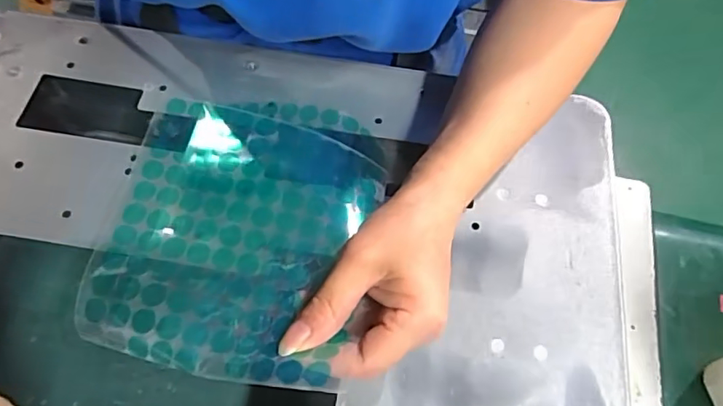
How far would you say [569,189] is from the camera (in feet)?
1.12

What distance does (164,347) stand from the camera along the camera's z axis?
25.1cm

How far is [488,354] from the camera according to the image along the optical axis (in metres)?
0.29

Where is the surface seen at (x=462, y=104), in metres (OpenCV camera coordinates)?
(0.058, -0.056, 0.304)

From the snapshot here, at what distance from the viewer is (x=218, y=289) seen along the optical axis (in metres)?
0.26

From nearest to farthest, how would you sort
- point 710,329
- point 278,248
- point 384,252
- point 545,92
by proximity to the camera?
1. point 384,252
2. point 278,248
3. point 545,92
4. point 710,329

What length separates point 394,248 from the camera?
0.25 metres

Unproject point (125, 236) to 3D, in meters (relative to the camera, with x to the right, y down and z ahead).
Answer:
(-0.119, 0.017, 0.271)

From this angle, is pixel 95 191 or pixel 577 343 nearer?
pixel 577 343

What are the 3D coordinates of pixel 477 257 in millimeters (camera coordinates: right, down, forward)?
(68, 32, 313)

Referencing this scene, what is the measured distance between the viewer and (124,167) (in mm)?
332

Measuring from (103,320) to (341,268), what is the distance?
117mm

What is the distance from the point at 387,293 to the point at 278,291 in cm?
5.7

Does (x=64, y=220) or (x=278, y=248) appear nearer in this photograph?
(x=278, y=248)

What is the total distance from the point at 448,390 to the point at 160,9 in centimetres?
31.6

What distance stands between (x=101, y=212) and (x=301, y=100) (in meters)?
0.14

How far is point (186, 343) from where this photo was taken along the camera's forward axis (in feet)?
0.82

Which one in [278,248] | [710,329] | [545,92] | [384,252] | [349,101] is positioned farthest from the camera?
[710,329]

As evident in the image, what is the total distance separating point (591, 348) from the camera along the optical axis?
11.58 inches

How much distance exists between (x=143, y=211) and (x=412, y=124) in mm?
176

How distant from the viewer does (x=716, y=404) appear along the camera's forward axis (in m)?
0.40

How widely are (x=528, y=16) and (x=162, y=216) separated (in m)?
0.23
